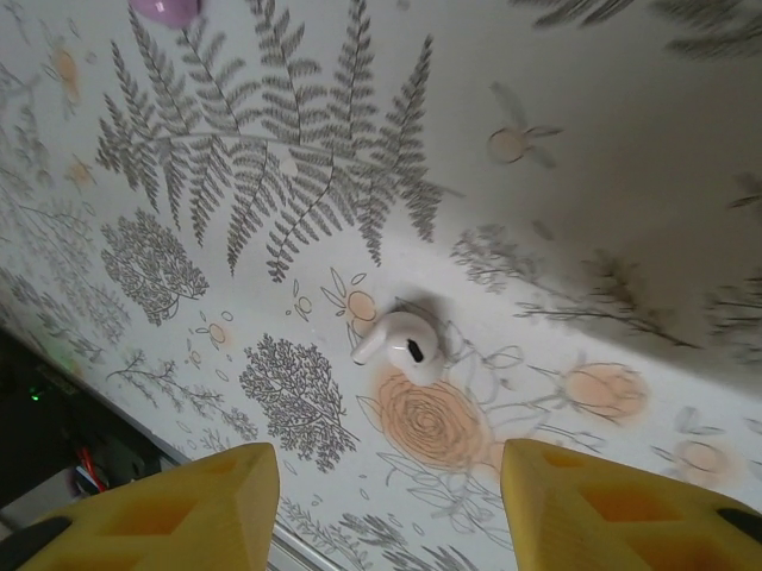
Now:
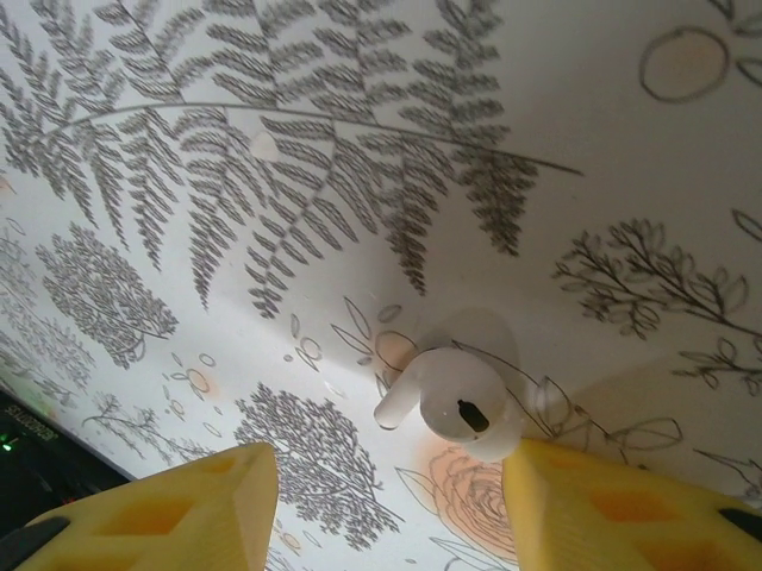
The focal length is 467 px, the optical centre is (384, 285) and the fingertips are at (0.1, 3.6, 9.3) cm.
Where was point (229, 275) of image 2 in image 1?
[253, 250]
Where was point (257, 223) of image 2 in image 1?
[278, 215]
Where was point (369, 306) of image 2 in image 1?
[346, 274]
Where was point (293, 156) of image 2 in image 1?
[306, 174]
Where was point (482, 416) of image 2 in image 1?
[421, 353]
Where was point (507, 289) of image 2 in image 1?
[427, 263]
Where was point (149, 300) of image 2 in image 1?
[189, 269]
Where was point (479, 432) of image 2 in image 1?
[417, 363]
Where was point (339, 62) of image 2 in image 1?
[339, 123]
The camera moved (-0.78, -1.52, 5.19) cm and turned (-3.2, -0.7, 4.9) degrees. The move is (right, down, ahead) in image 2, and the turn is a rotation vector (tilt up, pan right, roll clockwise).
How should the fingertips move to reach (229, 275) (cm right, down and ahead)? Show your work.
Match in image 1: (253, 250)
Lens distortion: small
With the camera's turn undone = (253, 250) rotated by (3.2, 0.7, -4.9) degrees = (255, 235)
Shift in y = 235 - 275 = -40 px
Pixels from centre = 235 - 285 = -50 px
Depth = (focal length × move down - pixels from centre × move ahead) / shift = (467 × (-1.52) - (-50) × 5.19) / (-40) = (-709.84 - (-259.5)) / (-40) = -450.34 / (-40) = 11.3 cm
Right of the camera = (x - centre x) × depth / focal length = (229 - 384) × 11.3 / 467 = -3.8 cm
Down from the camera = (y - centre y) × depth / focal length = (275 - 285) × 11.3 / 467 = -0.2 cm
From the fingertips = (right, down, depth) - fingertips = (-3.8, -0.2, 11.3) - (0.1, 3.6, 9.3) = (-3.9, -3.8, 2.0) cm
Is that point where the fingertips would close? no
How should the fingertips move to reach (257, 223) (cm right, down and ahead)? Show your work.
Match in image 1: (278, 215)
Lens distortion: small
With the camera's turn undone = (278, 215) rotated by (3.2, 0.7, -4.9) degrees = (276, 198)
Shift in y = 198 - 223 = -25 px
Pixels from centre = 198 - 285 = -87 px
Depth = (focal length × move down - pixels from centre × move ahead) / shift = (467 × (-1.52) - (-87) × 5.19) / (-25) = (-709.84 - (-451.53)) / (-25) = -258.31 / (-25) = 10.3 cm
Right of the camera = (x - centre x) × depth / focal length = (257 - 384) × 10.3 / 467 = -2.8 cm
Down from the camera = (y - centre y) × depth / focal length = (223 - 285) × 10.3 / 467 = -1.4 cm
From the fingertips = (right, down, depth) - fingertips = (-2.8, -1.4, 10.3) - (0.1, 3.6, 9.3) = (-2.9, -5.0, 1.0) cm
Is that point where the fingertips would close? no
